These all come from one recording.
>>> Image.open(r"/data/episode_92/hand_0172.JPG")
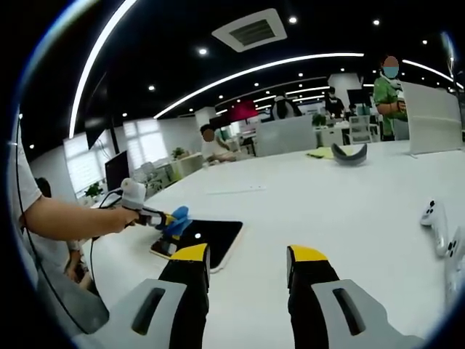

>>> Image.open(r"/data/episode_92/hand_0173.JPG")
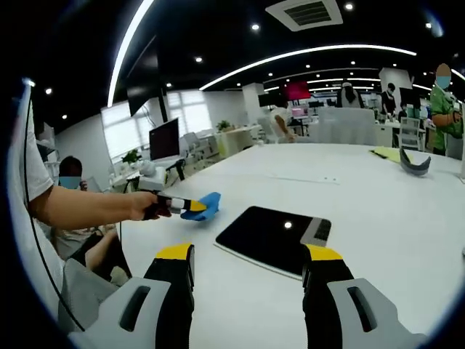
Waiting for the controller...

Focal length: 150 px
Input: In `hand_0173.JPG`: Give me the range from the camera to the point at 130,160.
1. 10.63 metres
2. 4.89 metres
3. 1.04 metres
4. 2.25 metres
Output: 4
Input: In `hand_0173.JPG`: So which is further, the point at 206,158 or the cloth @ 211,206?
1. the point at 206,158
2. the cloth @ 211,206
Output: 1
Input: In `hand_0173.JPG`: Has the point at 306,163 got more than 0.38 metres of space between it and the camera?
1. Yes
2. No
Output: 1
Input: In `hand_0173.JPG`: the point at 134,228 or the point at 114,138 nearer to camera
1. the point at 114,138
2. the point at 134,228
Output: 2
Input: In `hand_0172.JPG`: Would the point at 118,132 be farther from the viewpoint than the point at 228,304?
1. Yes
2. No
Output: 1
